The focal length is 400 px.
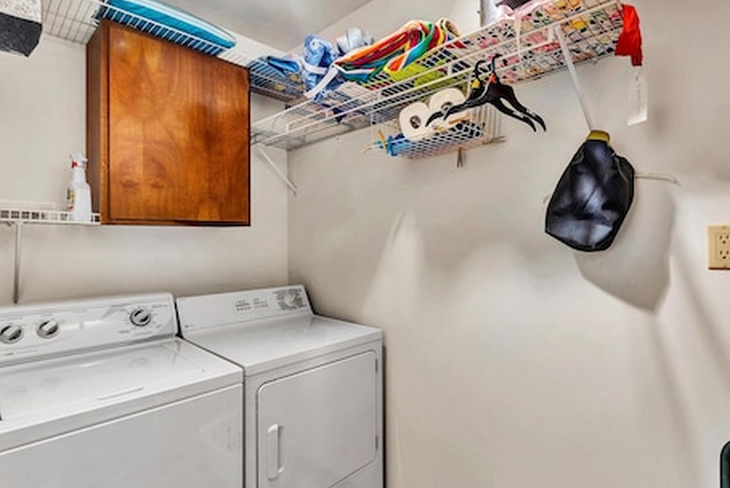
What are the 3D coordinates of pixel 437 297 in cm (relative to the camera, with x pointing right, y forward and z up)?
(32, 177, -24)

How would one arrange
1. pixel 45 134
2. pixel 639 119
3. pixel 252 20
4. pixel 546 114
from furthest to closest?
pixel 252 20 → pixel 45 134 → pixel 546 114 → pixel 639 119

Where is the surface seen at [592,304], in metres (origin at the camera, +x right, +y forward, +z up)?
(0.76, 1.32, -0.20)

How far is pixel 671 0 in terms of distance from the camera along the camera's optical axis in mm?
1154

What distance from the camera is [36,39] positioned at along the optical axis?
1.22 metres

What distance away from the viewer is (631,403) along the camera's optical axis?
1.26m

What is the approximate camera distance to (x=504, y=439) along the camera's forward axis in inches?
61.5

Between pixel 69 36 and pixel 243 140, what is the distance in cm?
81

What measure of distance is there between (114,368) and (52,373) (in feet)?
0.62

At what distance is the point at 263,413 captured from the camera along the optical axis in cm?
147

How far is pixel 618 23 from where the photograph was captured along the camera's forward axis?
42.8 inches

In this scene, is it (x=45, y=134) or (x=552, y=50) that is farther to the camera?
(x=45, y=134)

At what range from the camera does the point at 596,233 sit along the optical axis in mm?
1198

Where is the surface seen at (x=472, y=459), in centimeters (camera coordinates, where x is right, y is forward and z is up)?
(44, 166, -89)

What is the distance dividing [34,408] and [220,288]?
1.17 meters

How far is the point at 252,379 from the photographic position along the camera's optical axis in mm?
1439

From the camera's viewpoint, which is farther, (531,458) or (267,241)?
(267,241)

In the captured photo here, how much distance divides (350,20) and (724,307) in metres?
2.06

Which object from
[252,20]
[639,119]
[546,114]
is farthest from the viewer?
[252,20]

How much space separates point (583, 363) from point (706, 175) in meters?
0.68

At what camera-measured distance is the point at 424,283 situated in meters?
1.82

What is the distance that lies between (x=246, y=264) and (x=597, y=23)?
6.49ft

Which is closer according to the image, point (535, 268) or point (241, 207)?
point (535, 268)
